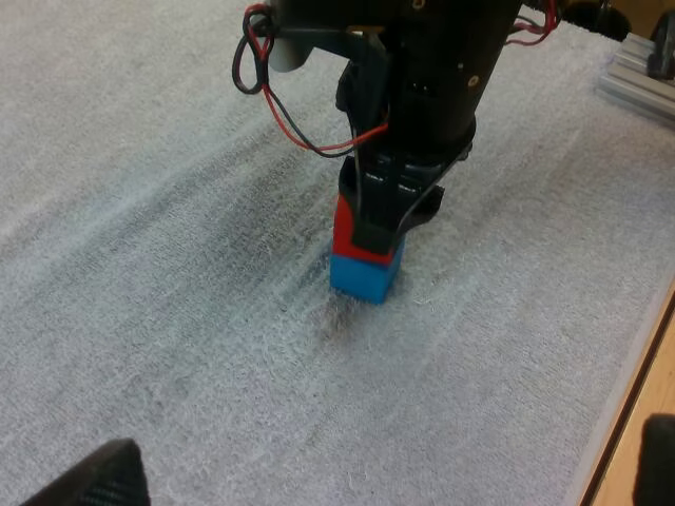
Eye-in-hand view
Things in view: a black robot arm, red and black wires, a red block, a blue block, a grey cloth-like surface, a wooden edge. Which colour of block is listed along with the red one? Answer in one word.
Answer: Blue
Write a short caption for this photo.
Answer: Robot arm over stacked blocks
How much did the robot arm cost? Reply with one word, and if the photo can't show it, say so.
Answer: Unknown
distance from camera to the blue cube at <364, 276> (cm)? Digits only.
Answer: 43.1
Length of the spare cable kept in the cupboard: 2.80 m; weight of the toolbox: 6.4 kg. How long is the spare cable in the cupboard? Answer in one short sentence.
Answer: The spare cable is 2.80 m long.
